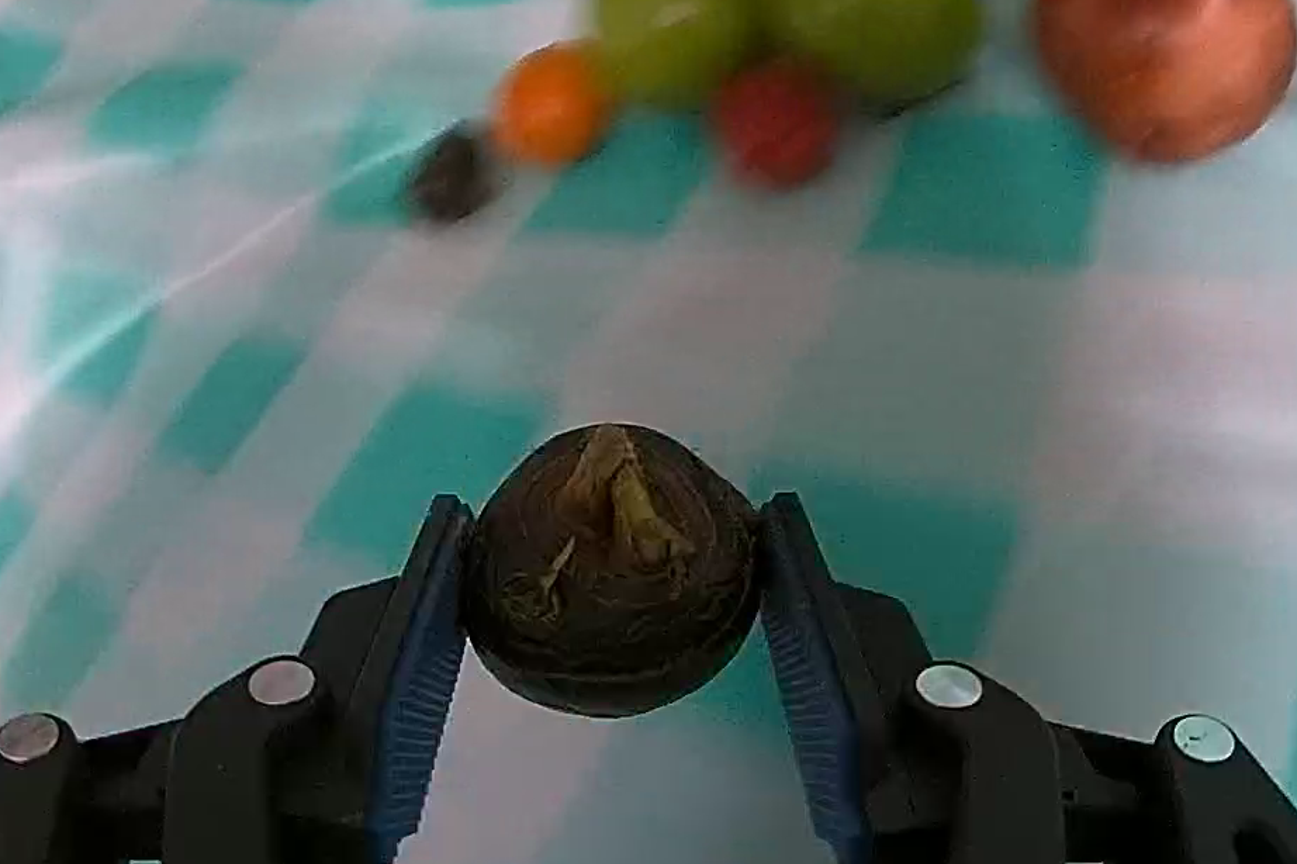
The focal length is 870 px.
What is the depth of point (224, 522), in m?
0.241
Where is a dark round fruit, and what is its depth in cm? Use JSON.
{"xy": [614, 593], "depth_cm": 10.3}
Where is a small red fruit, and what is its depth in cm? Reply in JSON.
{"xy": [775, 128], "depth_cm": 22.1}
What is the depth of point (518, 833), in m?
0.140
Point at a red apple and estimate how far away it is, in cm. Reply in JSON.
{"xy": [1165, 23], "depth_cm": 14.1}
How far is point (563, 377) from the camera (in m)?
0.220
